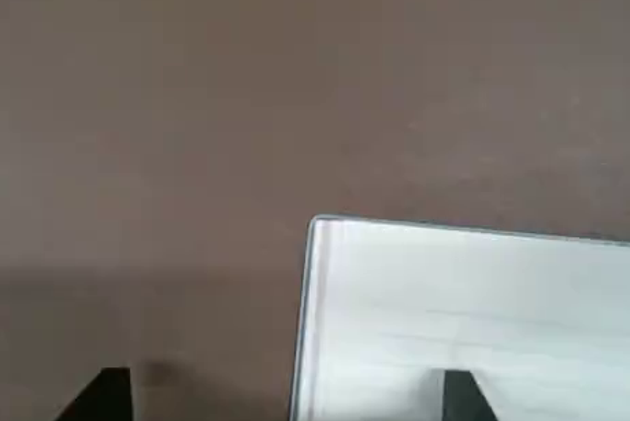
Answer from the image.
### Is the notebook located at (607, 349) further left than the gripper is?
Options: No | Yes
No

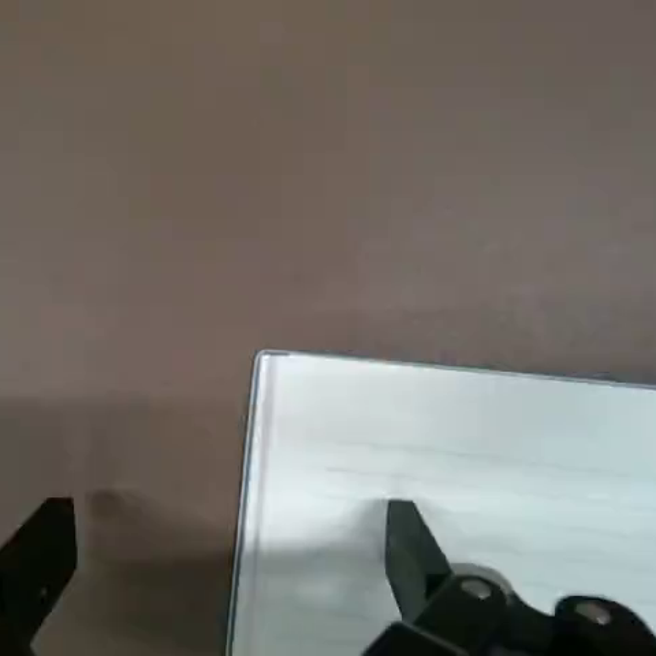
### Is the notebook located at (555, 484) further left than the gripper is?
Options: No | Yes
No

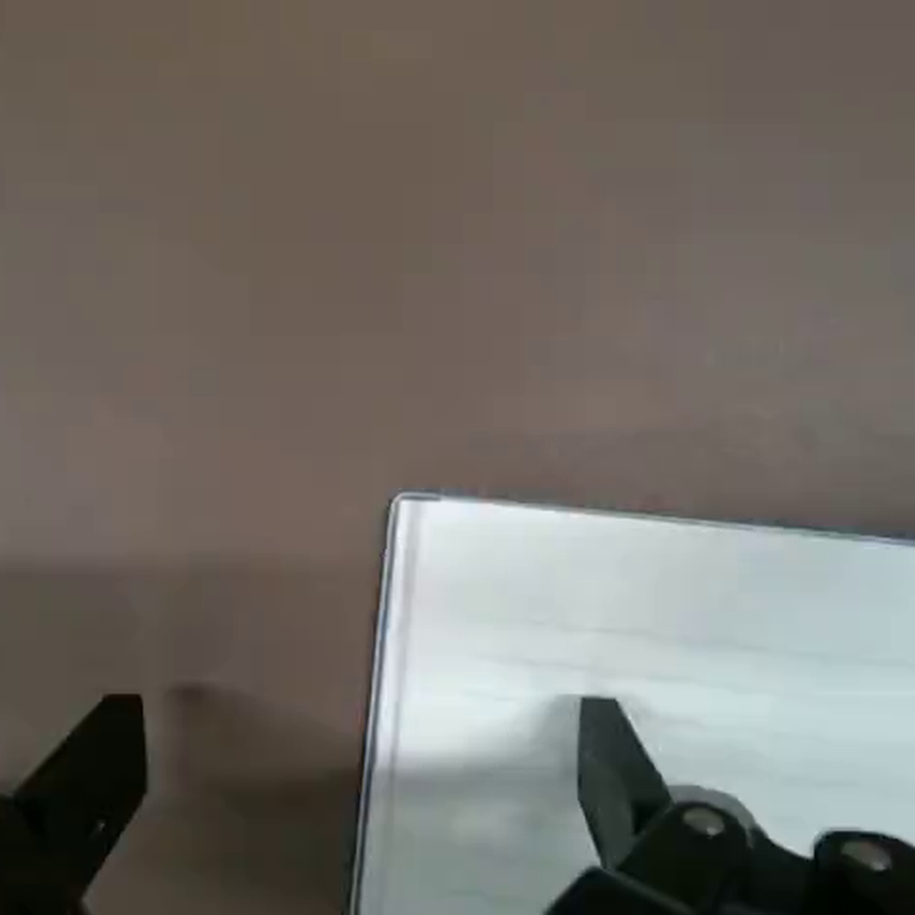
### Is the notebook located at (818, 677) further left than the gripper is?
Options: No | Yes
No

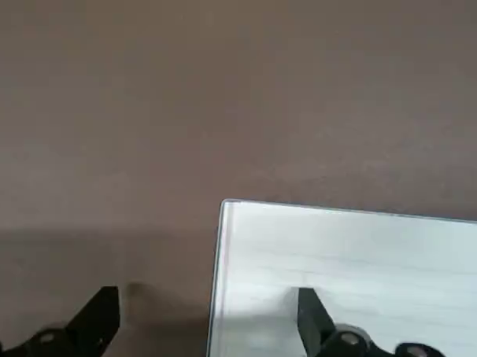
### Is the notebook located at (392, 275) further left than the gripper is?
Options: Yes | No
No

